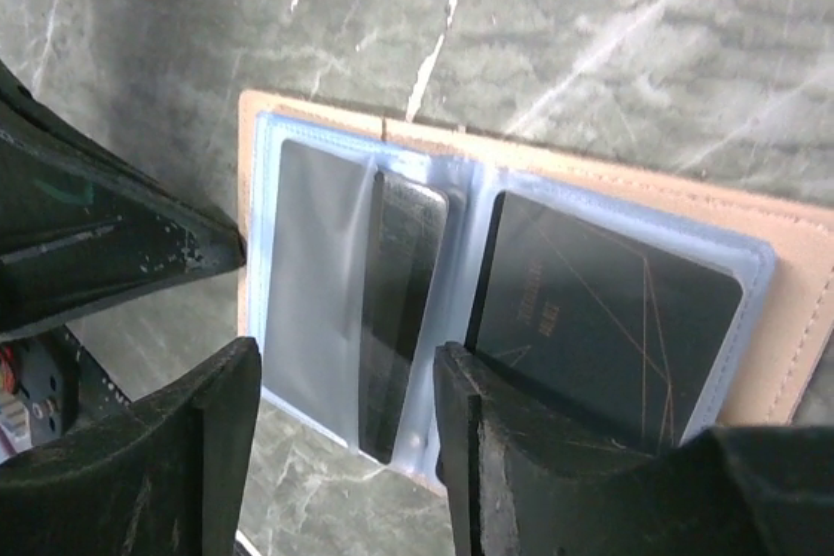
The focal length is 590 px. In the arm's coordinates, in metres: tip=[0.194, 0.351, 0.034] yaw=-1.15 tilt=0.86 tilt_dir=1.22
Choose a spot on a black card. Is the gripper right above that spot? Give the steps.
Black card: pixel (611, 321)
Spot straight below the gripper: (388, 330)
Gap right in the image ≈ 0.057 m
Gap up in the image ≈ 0.018 m
Image right, in the arm's axes = (cos(yaw), sin(yaw)) = (cos(-1.15), sin(-1.15)) = (0.408, -0.913)
Image up, in the arm's axes = (-sin(yaw), cos(yaw)) = (0.913, 0.408)
Move = gap right × image right + gap up × image up = 0.057 × (0.408, -0.913) + 0.018 × (0.913, 0.408) = (0.040, -0.045) m
New position = tip + move = (0.194, 0.351) + (0.040, -0.045) = (0.234, 0.306) m
Distance to move = √(0.040² + (-0.045)²) = 0.060 m
Lined up (within 0.02 m)? 0.060 ≥ 0.02, so no
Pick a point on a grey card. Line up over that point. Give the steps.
Grey card: pixel (317, 262)
Spot straight below the gripper: (388, 330)
Gap right in the image ≈ -0.027 m
Gap up in the image ≈ 0.014 m
Image right, in the arm's axes = (cos(yaw), sin(yaw)) = (cos(-1.15), sin(-1.15)) = (0.408, -0.913)
Image up, in the arm's axes = (-sin(yaw), cos(yaw)) = (0.913, 0.408)
Move = gap right × image right + gap up × image up = -0.027 × (0.408, -0.913) + 0.014 × (0.913, 0.408) = (0.002, 0.030) m
New position = tip + move = (0.194, 0.351) + (0.002, 0.030) = (0.196, 0.381) m
Distance to move = √(0.002² + 0.030²) = 0.030 m
Lined up before the move (within 0.02 m)? 0.030 ≥ 0.02, so no
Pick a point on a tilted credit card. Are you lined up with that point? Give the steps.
Tilted credit card: pixel (400, 299)
Spot straight below the gripper: (388, 330)
Gap right in the image ≈ 0.003 m
Gap up in the image ≈ 0.010 m
Image right, in the arm's axes = (cos(yaw), sin(yaw)) = (cos(-1.15), sin(-1.15)) = (0.408, -0.913)
Image up, in the arm's axes = (-sin(yaw), cos(yaw)) = (0.913, 0.408)
Move = gap right × image right + gap up × image up = 0.003 × (0.408, -0.913) + 0.010 × (0.913, 0.408) = (0.010, 0.001) m
New position = tip + move = (0.194, 0.351) + (0.010, 0.001) = (0.204, 0.352) m
Distance to move = √(0.010² + 0.001²) = 0.010 m
Lined up (within 0.02 m)? 0.010 < 0.02, so yes
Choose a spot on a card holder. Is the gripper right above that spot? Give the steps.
Card holder: pixel (797, 317)
Spot straight below the gripper: (388, 330)
Gap right in the image ≈ 0.087 m
Gap up in the image ≈ 0.023 m
Image right, in the arm's axes = (cos(yaw), sin(yaw)) = (cos(-1.15), sin(-1.15)) = (0.408, -0.913)
Image up, in the arm's axes = (-sin(yaw), cos(yaw)) = (0.913, 0.408)
Move = gap right × image right + gap up × image up = 0.087 × (0.408, -0.913) + 0.023 × (0.913, 0.408) = (0.056, -0.070) m
New position = tip + move = (0.194, 0.351) + (0.056, -0.070) = (0.250, 0.281) m
Distance to move = √(0.056² + (-0.070)²) = 0.090 m
Lined up (within 0.02 m)? 0.090 ≥ 0.02, so no
